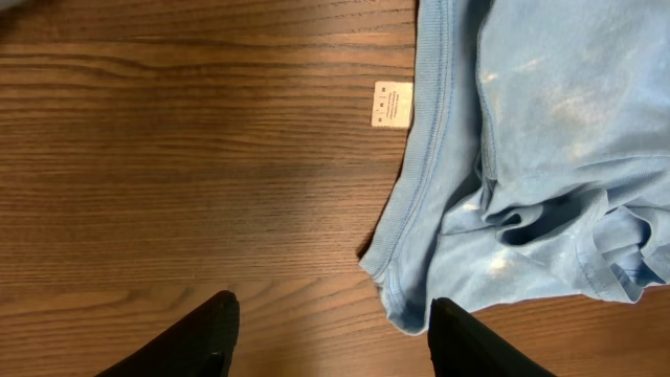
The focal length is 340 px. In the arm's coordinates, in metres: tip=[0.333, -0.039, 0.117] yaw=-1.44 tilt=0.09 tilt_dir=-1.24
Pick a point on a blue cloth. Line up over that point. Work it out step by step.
Blue cloth: pixel (527, 215)
Spot straight below the gripper: (316, 157)
Error right in the picture ~ 0.146 m
Error up in the picture ~ -0.044 m
Picture right, in the arm's axes = (cos(yaw), sin(yaw)) = (cos(-1.44), sin(-1.44)) = (0.130, -0.991)
Picture up, in the arm's axes = (-sin(yaw), cos(yaw)) = (0.991, 0.130)
Move = error right * picture right + error up * picture up = 0.146 * (0.130, -0.991) + (-0.044) * (0.991, 0.130) = (-0.025, -0.150) m
Goal = tip + move = (0.333, -0.039) + (-0.025, -0.150) = (0.308, -0.189) m
Length of the move = sqrt((-0.025)**2 + (-0.150)**2) = 0.152 m
Lined up already (within 0.02 m)? 0.152 >= 0.02, so no
